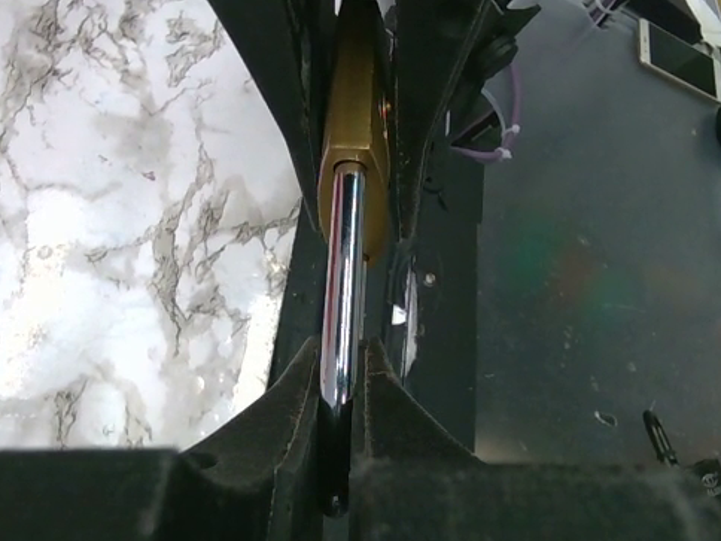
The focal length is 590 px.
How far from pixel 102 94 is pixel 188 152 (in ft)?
0.230

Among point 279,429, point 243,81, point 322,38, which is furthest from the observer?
point 243,81

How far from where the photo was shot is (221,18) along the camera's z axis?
0.119 m

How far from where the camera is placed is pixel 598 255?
1.861 ft

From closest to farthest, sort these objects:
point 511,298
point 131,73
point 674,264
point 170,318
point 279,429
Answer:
point 279,429 < point 170,318 < point 131,73 < point 511,298 < point 674,264

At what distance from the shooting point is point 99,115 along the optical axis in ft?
1.320

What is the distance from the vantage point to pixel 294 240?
16.95 inches

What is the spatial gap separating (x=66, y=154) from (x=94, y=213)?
46mm

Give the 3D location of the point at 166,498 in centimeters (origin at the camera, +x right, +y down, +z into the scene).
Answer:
(-1.2, 1.4, 3.5)

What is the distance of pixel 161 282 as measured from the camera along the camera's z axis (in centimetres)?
37.7

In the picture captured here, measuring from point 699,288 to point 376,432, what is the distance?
644 mm

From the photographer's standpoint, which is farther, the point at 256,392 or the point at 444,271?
the point at 444,271

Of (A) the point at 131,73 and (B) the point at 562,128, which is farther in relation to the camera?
(B) the point at 562,128

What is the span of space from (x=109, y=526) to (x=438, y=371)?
418mm

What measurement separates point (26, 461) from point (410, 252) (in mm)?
441

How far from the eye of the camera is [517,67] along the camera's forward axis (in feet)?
2.052

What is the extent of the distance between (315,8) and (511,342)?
39.3 centimetres

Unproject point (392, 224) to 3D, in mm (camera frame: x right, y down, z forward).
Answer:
(9, -13, 168)

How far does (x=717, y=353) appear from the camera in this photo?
0.591 meters

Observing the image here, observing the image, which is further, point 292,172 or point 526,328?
point 526,328

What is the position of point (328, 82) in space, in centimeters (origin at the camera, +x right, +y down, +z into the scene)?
(-0.8, -4.6, 14.4)

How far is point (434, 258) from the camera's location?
478 millimetres

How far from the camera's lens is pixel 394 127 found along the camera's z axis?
0.142m
